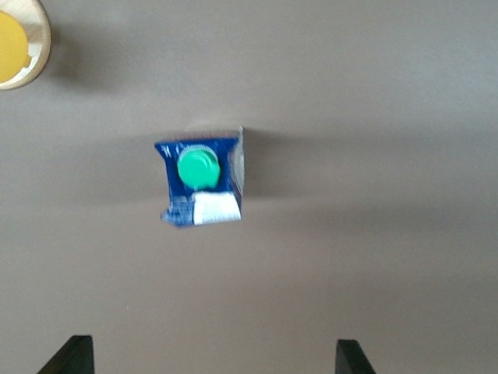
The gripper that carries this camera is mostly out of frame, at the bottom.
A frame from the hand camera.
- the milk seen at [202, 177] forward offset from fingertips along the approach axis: 178 mm.
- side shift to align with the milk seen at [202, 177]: 22 mm to the left.
